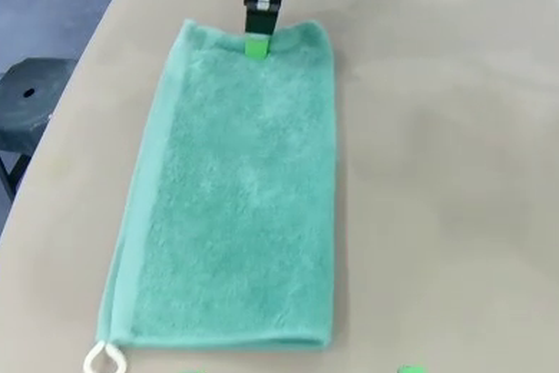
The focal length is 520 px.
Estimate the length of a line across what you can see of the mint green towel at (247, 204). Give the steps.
Actual size ≈ 16.9 cm
Edges: (128, 202), (333, 206)
Size in pixels = √((333 - 128)² + (206 - 202)²) = 205 px
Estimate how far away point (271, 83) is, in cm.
48.2
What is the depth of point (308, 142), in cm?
44.4
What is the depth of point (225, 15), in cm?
54.8
